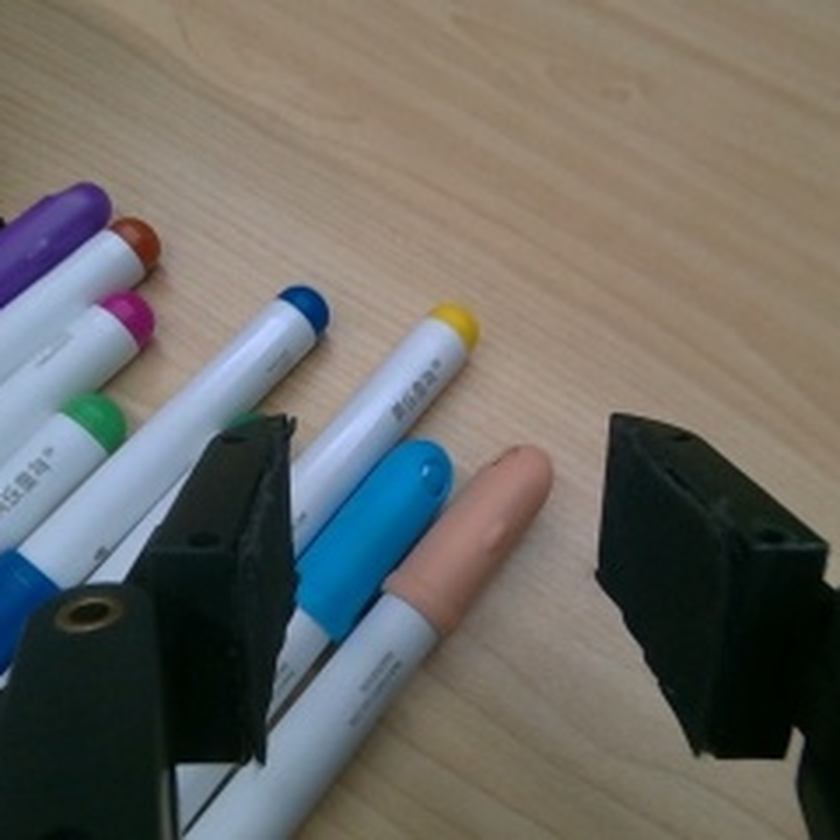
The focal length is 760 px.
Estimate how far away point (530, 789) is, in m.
0.152
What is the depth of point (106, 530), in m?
0.158
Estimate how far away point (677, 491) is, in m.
0.082
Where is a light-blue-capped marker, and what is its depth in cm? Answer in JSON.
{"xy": [379, 526], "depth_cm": 15.9}
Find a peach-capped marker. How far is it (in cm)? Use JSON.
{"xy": [467, 523], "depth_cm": 16.1}
